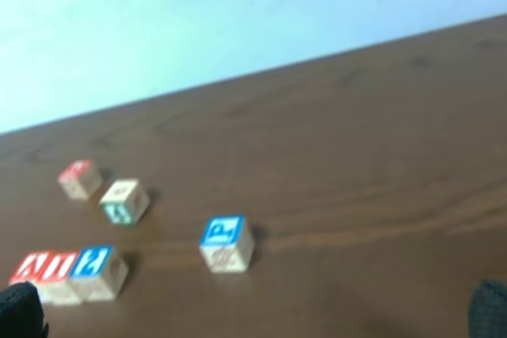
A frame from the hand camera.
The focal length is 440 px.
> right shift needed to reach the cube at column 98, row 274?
No
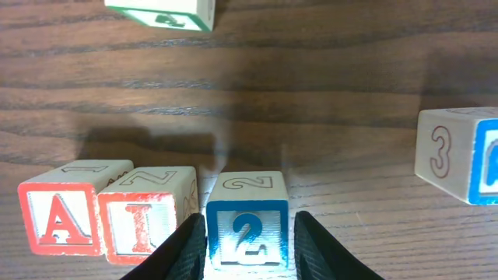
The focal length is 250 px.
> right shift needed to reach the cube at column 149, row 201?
No
